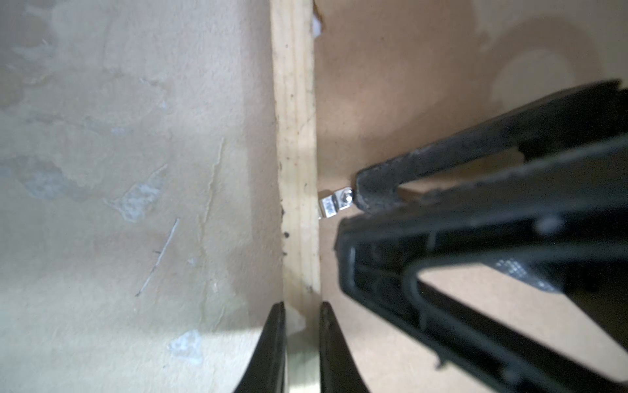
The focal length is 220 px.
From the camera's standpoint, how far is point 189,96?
0.302ft

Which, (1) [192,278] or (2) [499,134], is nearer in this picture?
(2) [499,134]

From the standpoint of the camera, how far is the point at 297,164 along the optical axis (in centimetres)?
8.0

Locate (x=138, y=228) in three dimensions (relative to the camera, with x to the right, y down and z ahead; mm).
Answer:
(-72, 16, 98)

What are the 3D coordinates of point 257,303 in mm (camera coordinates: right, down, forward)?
(-21, 51, 107)

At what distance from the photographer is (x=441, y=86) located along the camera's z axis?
98 millimetres

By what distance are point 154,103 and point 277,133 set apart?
2.19 inches

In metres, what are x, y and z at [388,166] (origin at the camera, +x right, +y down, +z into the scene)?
(0.033, -0.009, 0.084)

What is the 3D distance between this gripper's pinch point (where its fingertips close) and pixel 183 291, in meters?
0.056

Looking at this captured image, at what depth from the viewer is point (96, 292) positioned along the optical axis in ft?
0.328

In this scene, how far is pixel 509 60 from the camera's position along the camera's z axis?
100 millimetres

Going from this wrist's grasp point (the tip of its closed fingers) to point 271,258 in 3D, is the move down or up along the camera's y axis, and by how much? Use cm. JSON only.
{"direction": "up", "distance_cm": 2.0}

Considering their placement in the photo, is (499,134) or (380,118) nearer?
(499,134)

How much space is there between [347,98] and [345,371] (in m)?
0.092

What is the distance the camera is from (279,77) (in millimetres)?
77

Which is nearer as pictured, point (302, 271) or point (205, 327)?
point (302, 271)

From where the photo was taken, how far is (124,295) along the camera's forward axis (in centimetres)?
10.1

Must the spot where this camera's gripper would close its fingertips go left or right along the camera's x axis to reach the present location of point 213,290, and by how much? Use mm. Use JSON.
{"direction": "left", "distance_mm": 41}

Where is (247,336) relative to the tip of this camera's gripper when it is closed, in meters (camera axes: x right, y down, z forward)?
(-0.026, 0.017, 0.015)

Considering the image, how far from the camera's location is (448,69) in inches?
3.85

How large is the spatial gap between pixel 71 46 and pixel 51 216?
67 mm

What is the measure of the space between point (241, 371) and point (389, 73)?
151 mm

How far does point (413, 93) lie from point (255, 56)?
70mm

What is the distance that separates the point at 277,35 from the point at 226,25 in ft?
0.095

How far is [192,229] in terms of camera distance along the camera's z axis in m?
0.100
